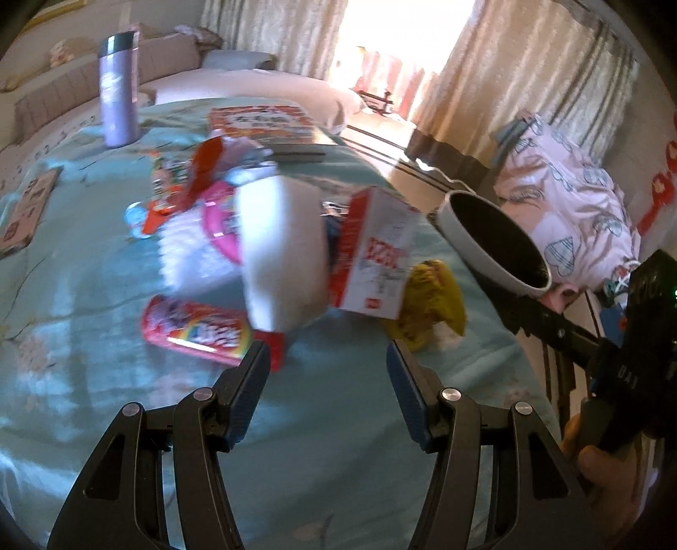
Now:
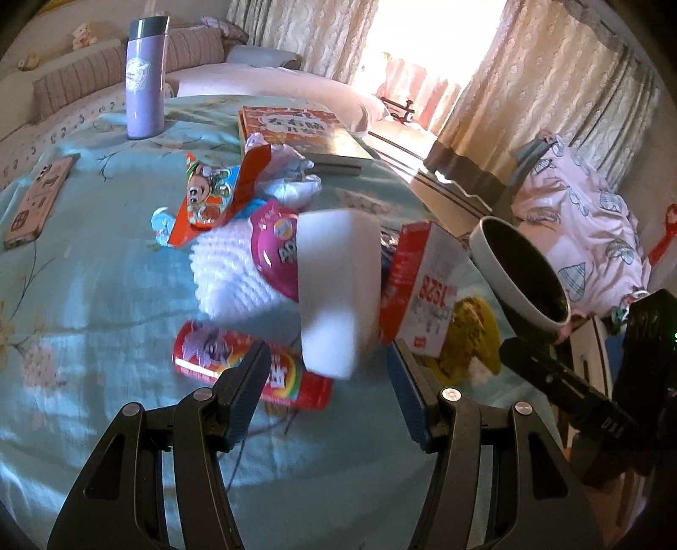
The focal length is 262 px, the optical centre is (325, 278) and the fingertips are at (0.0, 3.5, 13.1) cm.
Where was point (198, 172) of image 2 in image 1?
[162, 166]
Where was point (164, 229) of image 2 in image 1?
[138, 222]
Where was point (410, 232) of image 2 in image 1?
[357, 199]
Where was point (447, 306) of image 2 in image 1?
[400, 267]
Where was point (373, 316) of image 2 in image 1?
[316, 278]
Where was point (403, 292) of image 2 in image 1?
[350, 255]
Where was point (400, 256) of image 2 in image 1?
[348, 223]
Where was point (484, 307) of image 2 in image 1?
[443, 269]
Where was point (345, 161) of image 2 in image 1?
[306, 149]
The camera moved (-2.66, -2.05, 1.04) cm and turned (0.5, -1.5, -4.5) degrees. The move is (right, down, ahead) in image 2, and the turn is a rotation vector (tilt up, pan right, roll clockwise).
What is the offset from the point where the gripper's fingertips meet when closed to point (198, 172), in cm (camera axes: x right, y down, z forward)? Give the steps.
In image 1: (162, 166)
Lens distortion: too large to triangulate
Depth ≈ 14.0 cm
Right of the camera ≈ -7.9 cm
Down from the camera ≈ -6.6 cm
From the fingertips = (right, down, depth) - fingertips = (-7.9, -6.6, 14.0) - (0.0, 3.5, 13.1) = (-7.9, -10.1, 0.9) cm
Between the fingers? no
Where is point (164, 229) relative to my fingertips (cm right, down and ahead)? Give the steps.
In image 1: (138, 222)
Lens distortion: too large to triangulate
Depth ≈ 17.2 cm
Right of the camera ≈ -12.4 cm
Down from the camera ≈ -3.7 cm
From the fingertips = (right, down, depth) - fingertips = (-12.4, -3.7, 17.2) - (0.0, 3.5, 13.1) = (-12.4, -7.2, 4.1) cm
Between the fingers? no
